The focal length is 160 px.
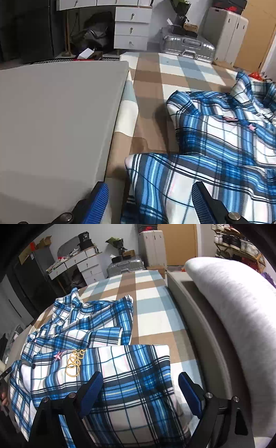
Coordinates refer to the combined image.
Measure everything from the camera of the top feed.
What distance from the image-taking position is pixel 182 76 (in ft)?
1.252

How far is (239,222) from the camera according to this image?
54 millimetres

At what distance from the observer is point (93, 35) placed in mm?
1502

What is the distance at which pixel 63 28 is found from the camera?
1.475 meters

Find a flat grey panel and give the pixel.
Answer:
[38,122]

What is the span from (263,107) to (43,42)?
6.122 ft

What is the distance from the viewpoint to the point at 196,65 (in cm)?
47.1

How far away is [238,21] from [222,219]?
170.4 cm

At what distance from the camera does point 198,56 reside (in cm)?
127.8

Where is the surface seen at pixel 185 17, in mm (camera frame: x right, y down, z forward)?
(478, -1068, 1514)

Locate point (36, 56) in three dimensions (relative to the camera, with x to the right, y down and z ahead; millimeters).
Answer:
(-1130, -675, 1503)

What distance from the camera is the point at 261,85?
0.325 metres

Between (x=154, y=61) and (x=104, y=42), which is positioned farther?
(x=104, y=42)

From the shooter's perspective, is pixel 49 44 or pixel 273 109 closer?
pixel 273 109

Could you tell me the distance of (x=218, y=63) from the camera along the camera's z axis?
1.384 m

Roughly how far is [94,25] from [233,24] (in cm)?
135.8

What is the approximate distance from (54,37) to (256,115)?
5.870 feet

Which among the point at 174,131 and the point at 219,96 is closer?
the point at 174,131
